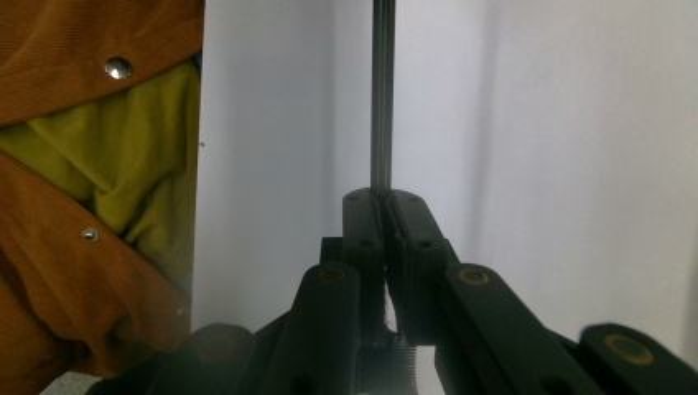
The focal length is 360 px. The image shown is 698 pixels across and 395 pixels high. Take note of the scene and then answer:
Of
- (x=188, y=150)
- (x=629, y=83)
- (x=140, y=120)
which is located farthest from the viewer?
(x=188, y=150)

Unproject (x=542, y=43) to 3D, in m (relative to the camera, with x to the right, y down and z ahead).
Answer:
(0.094, -0.074, 0.172)

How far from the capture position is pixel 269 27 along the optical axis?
0.179 m

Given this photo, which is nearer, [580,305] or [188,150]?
[580,305]

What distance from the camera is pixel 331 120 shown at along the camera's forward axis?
0.601ft

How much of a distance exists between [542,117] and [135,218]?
10.17 inches

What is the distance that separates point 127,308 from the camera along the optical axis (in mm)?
268

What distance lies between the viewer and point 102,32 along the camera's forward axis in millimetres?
228

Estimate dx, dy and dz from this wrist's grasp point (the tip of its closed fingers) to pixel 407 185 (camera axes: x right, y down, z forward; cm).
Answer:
(2.2, -1.2, 7.2)

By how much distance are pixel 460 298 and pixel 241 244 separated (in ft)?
0.499

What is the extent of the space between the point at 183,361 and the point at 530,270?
0.179 meters

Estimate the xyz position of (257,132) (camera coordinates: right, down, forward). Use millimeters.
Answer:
(-47, -33, 186)

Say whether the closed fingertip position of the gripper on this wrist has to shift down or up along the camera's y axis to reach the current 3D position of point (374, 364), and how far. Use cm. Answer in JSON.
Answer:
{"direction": "down", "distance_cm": 3.5}

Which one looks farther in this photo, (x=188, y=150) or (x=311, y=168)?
(x=188, y=150)

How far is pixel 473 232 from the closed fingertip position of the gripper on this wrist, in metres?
0.093

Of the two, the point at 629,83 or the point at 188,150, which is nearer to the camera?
the point at 629,83

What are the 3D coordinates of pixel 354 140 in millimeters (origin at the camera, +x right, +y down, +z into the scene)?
(3, -29, 184)

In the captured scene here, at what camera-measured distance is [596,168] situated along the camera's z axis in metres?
0.177

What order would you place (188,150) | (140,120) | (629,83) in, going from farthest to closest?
(188,150)
(140,120)
(629,83)

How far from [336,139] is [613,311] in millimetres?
170

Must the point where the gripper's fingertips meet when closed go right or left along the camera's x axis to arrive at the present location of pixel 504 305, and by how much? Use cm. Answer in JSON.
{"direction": "right", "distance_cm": 1.8}

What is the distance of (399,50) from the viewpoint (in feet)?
0.580

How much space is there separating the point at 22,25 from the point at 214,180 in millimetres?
150

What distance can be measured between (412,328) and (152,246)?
235 mm

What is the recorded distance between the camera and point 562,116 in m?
0.175

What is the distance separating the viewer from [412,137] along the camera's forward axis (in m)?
0.181

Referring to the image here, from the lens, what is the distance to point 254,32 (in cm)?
18.0
